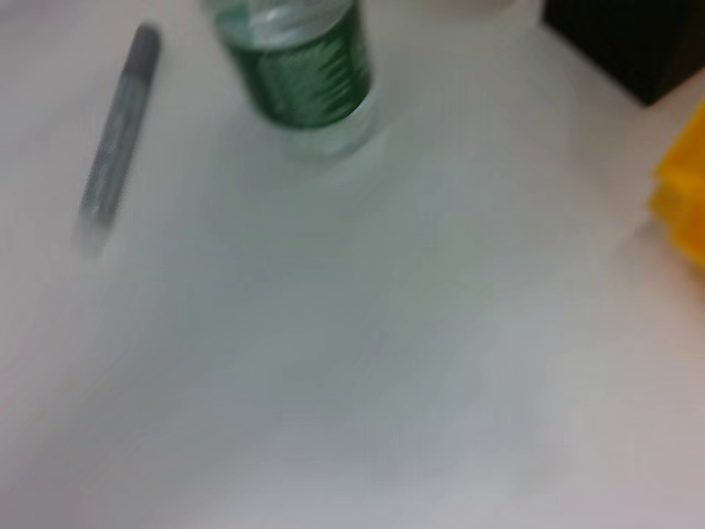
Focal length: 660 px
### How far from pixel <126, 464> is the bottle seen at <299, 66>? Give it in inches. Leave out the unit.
6.8

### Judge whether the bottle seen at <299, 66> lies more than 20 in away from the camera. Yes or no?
no

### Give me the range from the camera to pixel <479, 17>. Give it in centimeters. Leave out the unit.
34.4

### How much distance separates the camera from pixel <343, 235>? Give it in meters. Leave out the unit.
0.303

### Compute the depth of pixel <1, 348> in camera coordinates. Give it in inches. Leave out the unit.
11.8

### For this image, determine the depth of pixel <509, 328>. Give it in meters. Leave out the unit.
0.277

